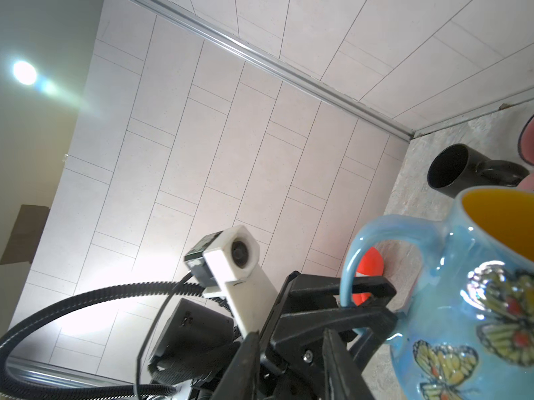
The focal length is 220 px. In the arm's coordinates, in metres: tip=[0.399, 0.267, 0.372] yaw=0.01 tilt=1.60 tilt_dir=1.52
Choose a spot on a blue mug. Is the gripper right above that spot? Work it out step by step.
Blue mug: at (510, 327)
Spot straight below the gripper: (443, 391)
Gap right in the image ≈ 0.044 m
Gap up in the image ≈ -0.004 m
Image right, in the arm's axes = (cos(yaw), sin(yaw)) = (cos(0.01), sin(0.01)) = (1.000, 0.010)
Image up, in the arm's axes = (-sin(yaw), cos(yaw)) = (-0.010, 1.000)
Move = gap right · image right + gap up · image up = 0.044 · (1.000, 0.010) + (-0.004) · (-0.010, 1.000) = (0.044, -0.004) m
Goal = tip + move = (0.399, 0.267) + (0.044, -0.004) = (0.443, 0.263) m
Distance to move = √(0.044² + (-0.004)²) = 0.044 m
Lined up (within 0.02 m)? 0.044 ≥ 0.02, so no
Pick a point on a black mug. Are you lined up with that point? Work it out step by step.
Black mug: at (468, 163)
Spot straight below the gripper: (443, 391)
Gap right in the image ≈ 0.123 m
Gap up in the image ≈ 0.297 m
Image right, in the arm's axes = (cos(yaw), sin(yaw)) = (cos(0.01), sin(0.01)) = (1.000, 0.010)
Image up, in the arm's axes = (-sin(yaw), cos(yaw)) = (-0.010, 1.000)
Move = gap right · image right + gap up · image up = 0.123 · (1.000, 0.010) + 0.297 · (-0.010, 1.000) = (0.120, 0.298) m
Goal = tip + move = (0.399, 0.267) + (0.120, 0.298) = (0.519, 0.565) m
Distance to move = √(0.120² + 0.298²) = 0.321 m
Lined up (within 0.02 m)? 0.321 ≥ 0.02, so no
